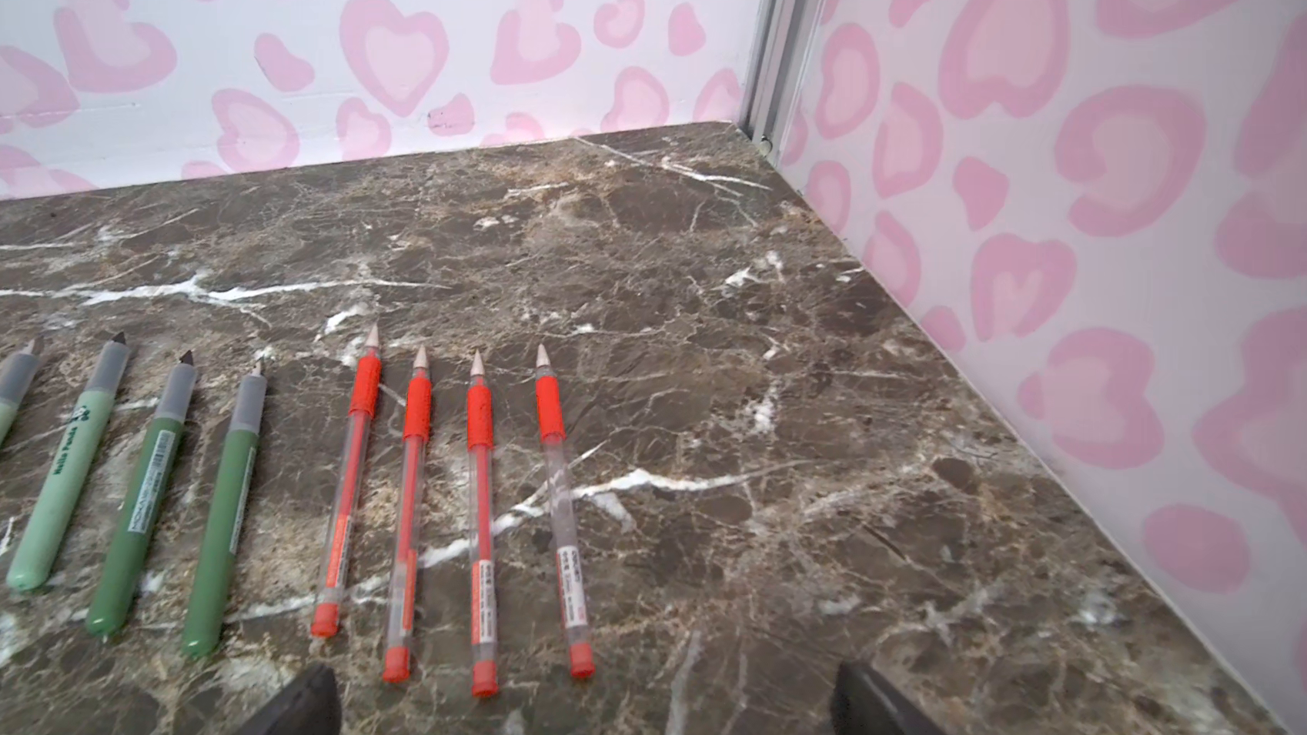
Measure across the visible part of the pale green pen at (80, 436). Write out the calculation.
Real span ≈ 12.1 cm
Endpoints: (22, 590), (121, 332)
Span in pixels = √((121 - 22)² + (590 - 332)²) = 276 px
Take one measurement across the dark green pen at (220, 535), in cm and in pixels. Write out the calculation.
Real span ≈ 11.7 cm
Endpoints: (196, 656), (255, 366)
Span in pixels = √((255 - 196)² + (656 - 366)²) = 296 px
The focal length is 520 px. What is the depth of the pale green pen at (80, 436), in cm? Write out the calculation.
Distance = focal length · real span / span in pixels = 520 · 12.1 / 276 = 22.8 cm
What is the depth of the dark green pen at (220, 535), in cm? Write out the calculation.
Distance = focal length · real span / span in pixels = 520 · 11.7 / 296 = 20.6 cm
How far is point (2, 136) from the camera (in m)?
0.358
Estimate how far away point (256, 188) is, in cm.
35.9
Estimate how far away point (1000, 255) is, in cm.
28.4
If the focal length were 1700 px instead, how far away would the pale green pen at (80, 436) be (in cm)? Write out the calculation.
Distance = focal length · real span / span in pixels = 1700 · 12.1 / 276 = 74.5 cm
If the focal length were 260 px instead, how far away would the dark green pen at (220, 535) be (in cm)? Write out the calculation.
Distance = focal length · real span / span in pixels = 260 · 11.7 / 296 = 10.3 cm
